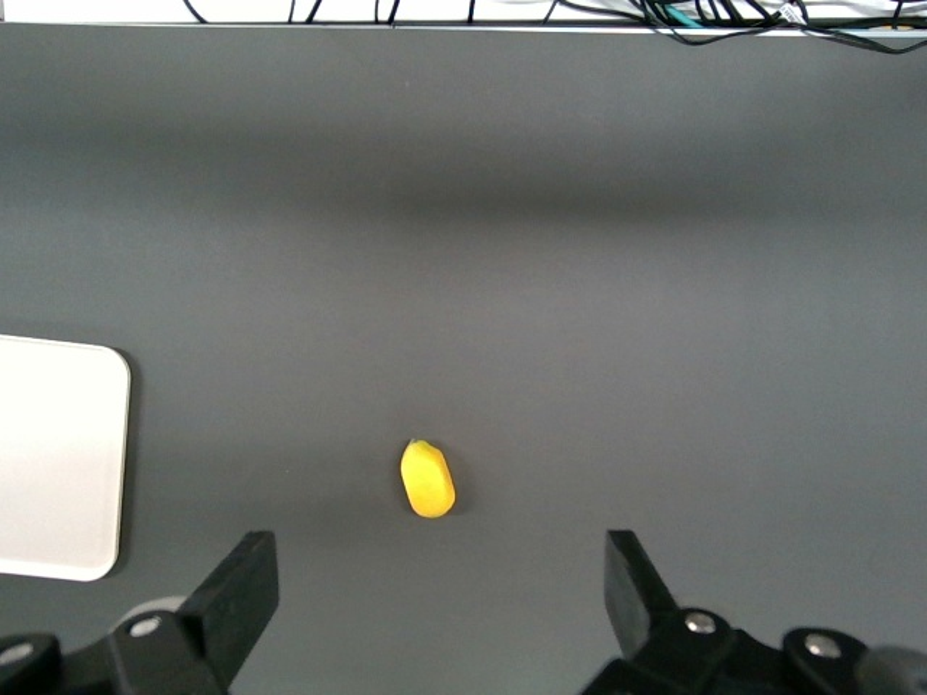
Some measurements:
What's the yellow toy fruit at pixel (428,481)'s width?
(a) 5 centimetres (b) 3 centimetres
(a)
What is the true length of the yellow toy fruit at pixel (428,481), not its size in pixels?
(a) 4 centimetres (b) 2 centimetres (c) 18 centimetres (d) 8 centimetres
(d)
